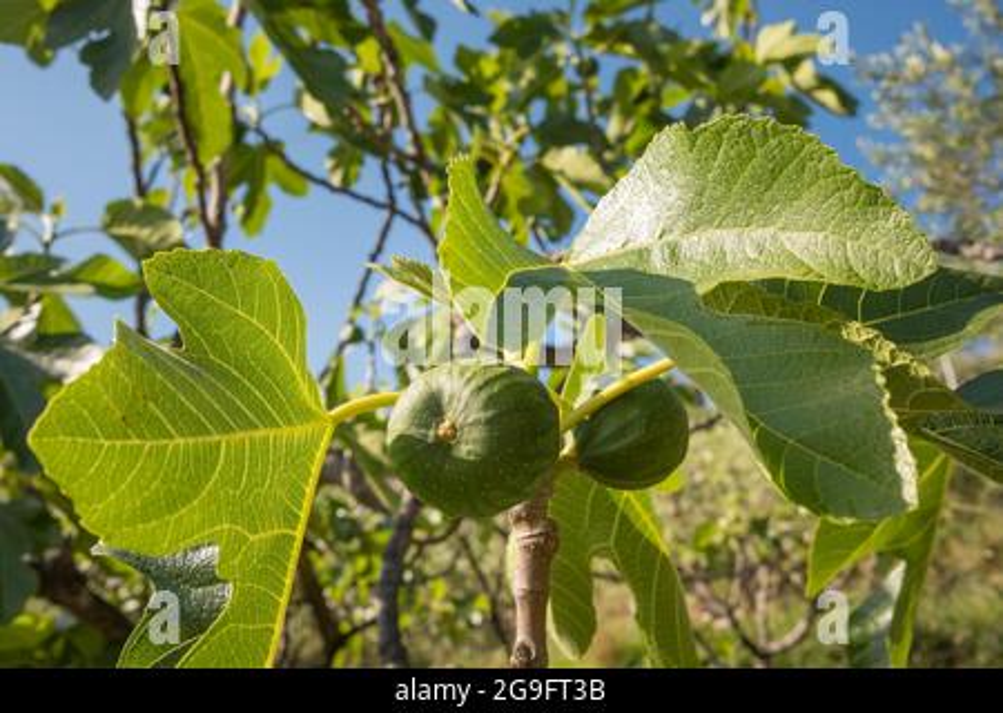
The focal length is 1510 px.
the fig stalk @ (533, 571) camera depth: 39.3 cm
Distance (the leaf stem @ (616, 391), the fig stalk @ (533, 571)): 5.2 cm
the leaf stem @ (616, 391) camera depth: 39.5 cm
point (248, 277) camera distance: 38.6 cm
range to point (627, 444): 38.9 cm
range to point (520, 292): 35.7 cm
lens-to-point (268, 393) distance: 39.0 cm
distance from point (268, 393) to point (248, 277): 3.0 cm
